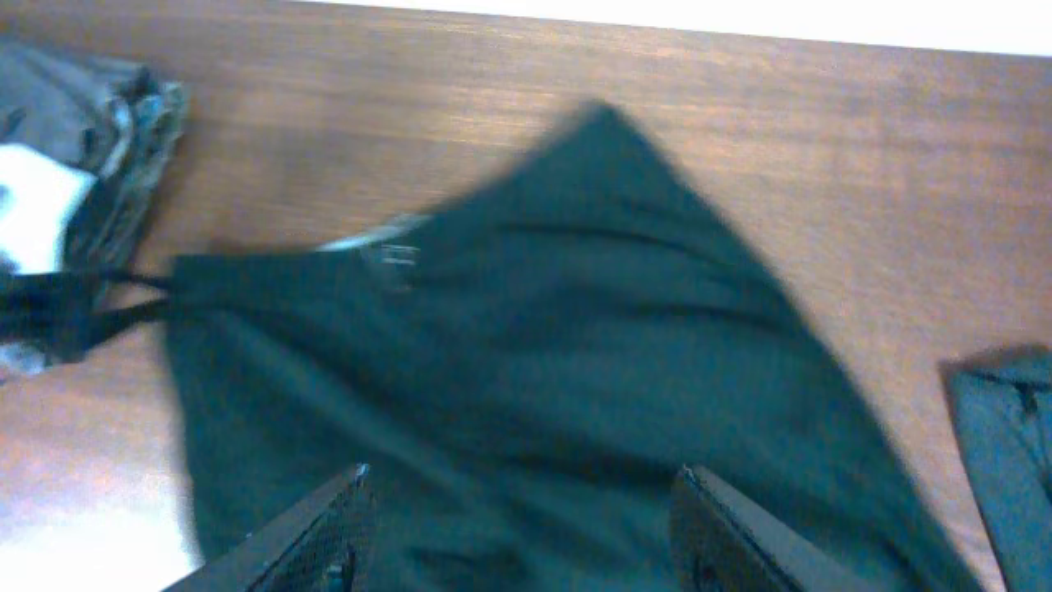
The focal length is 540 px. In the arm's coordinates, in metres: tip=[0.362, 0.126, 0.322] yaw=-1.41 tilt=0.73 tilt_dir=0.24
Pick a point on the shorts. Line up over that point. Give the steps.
Shorts: at (544, 329)
Going straight down, the gripper lands at: (555, 465)
Error right in the picture ≈ -0.007 m
Error up in the picture ≈ 0.105 m
Picture right, in the arm's axes = (cos(yaw), sin(yaw)) = (cos(-1.41), sin(-1.41)) = (0.160, -0.987)
Picture up, in the arm's axes = (-sin(yaw), cos(yaw)) = (0.987, 0.160)
Move = error right × picture right + error up × picture up = -0.007 × (0.160, -0.987) + 0.105 × (0.987, 0.160) = (0.103, 0.024) m
Goal = tip + move = (0.362, 0.126) + (0.103, 0.024) = (0.465, 0.150) m
Length of the move = √(0.103² + 0.024²) = 0.106 m
Lined up already (within 0.02 m)? 0.106 ≥ 0.02, so no
